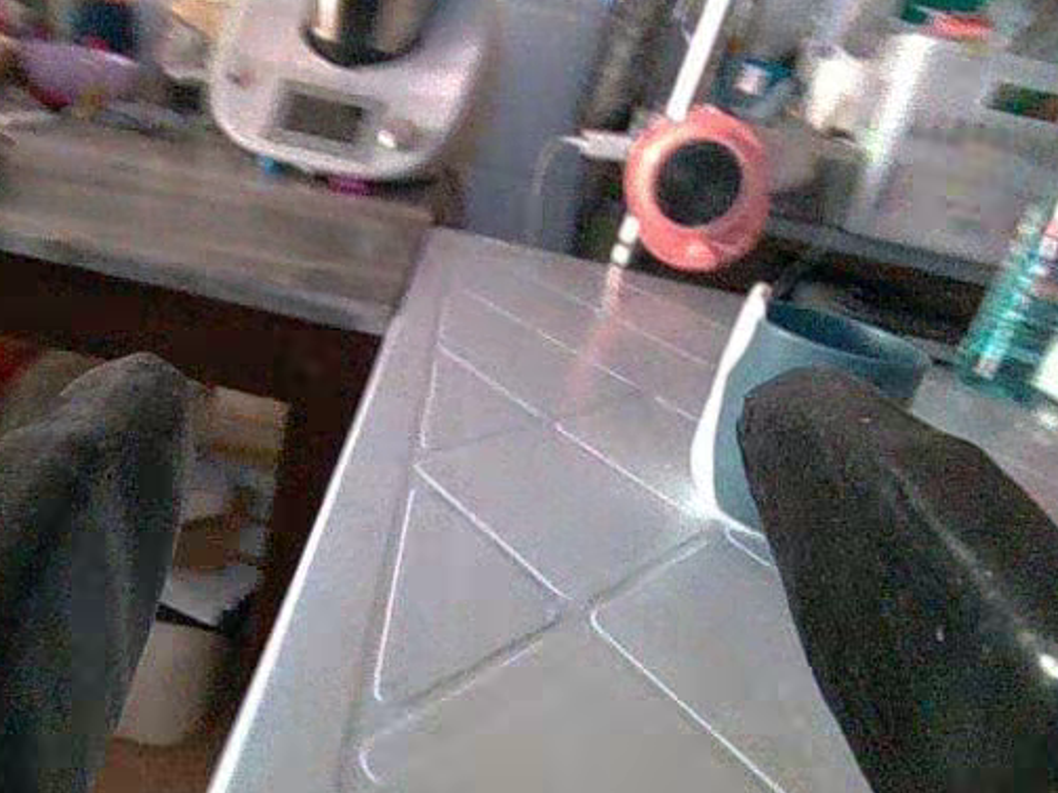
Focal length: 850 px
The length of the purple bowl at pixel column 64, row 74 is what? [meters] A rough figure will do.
About 0.12 meters.

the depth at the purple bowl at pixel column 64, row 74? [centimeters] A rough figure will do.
About 100 centimeters.

